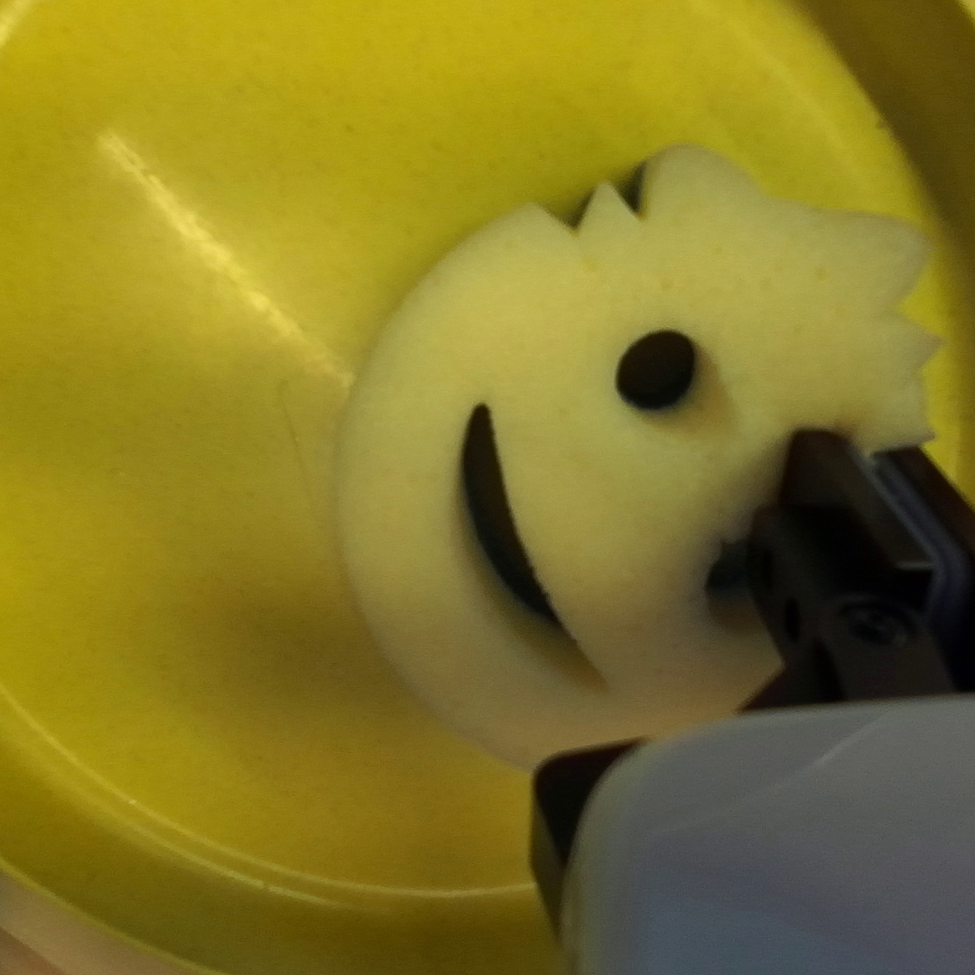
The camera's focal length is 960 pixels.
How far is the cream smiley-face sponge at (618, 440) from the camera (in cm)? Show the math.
Real size ≈ 10.6 cm
Edge pixels: (439, 713), (778, 197)
Size in the image = √((778 - 439)² + (713 - 197)²) = 617 px
Distance = focal length · real size / size in the image = 960 · 10.6 / 617 = 16.5 cm
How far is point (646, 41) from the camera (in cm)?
16.5
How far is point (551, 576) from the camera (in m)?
0.17
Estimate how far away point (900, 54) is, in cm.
15.7
